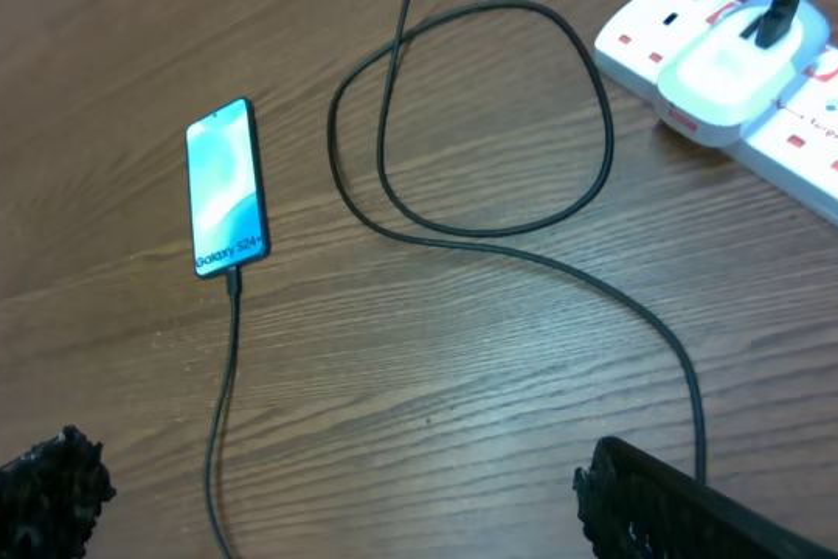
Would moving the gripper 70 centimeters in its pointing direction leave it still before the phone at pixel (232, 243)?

no

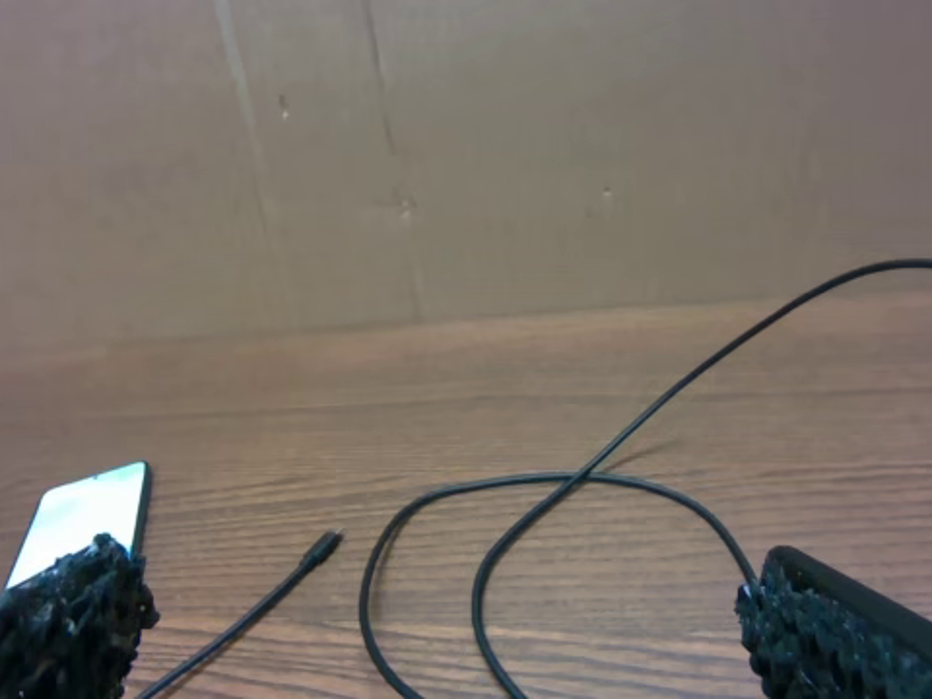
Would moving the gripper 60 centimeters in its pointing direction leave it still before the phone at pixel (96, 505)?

no

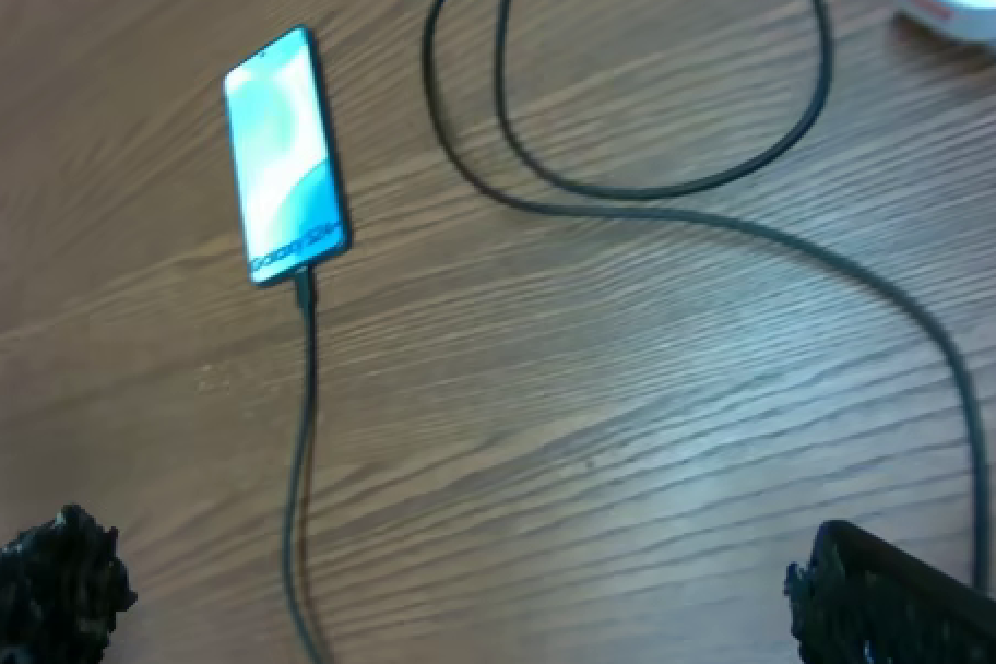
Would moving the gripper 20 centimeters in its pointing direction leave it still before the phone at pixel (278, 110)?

yes

